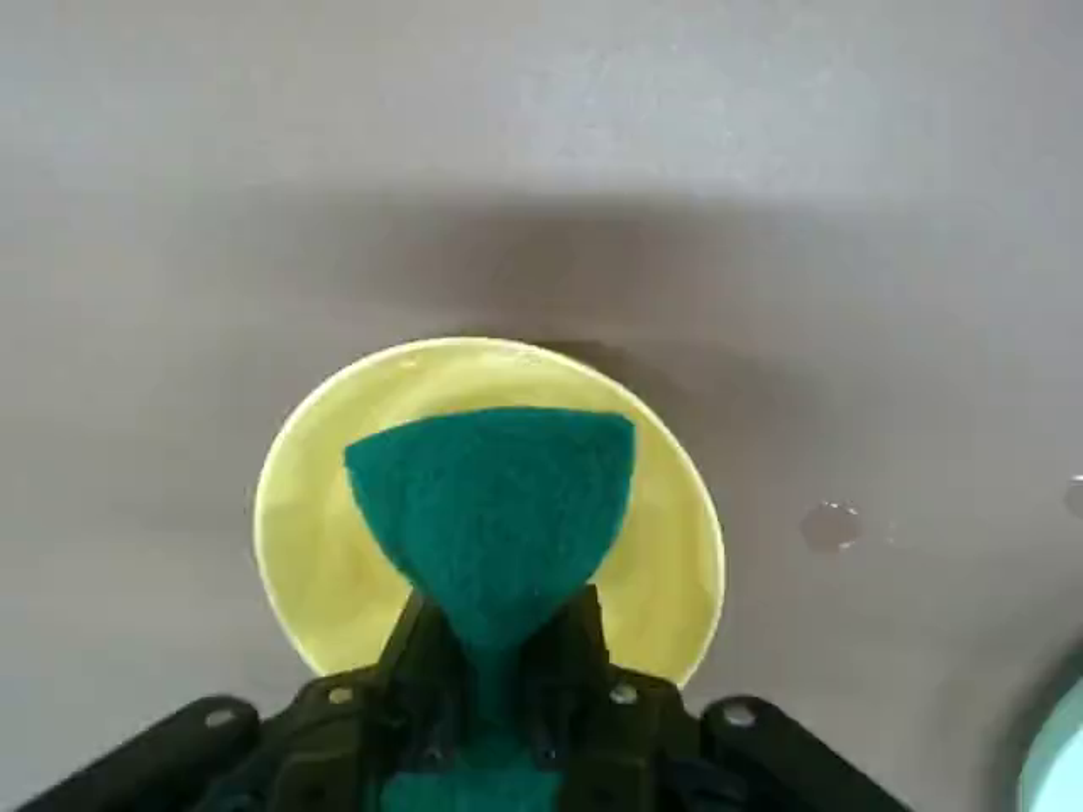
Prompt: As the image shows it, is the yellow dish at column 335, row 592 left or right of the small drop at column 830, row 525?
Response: Left.

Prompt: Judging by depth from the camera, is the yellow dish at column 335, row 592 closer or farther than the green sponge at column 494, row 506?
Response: Farther.

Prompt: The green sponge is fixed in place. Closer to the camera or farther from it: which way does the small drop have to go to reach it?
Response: Closer.

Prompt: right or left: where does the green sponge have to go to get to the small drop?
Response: Right.

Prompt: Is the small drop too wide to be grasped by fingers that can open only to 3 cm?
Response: Nope.

